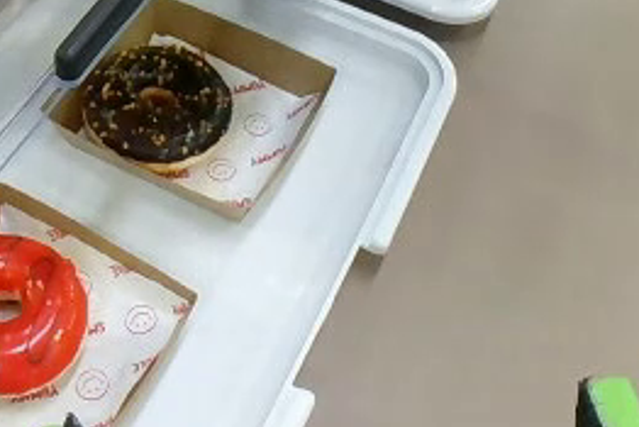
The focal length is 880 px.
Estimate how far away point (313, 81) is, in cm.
58.2
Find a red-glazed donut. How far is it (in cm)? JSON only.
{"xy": [8, 357], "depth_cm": 42.5}
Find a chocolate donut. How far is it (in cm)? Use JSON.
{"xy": [154, 101], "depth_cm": 54.4}
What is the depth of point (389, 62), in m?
0.61
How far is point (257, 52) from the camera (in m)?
0.59
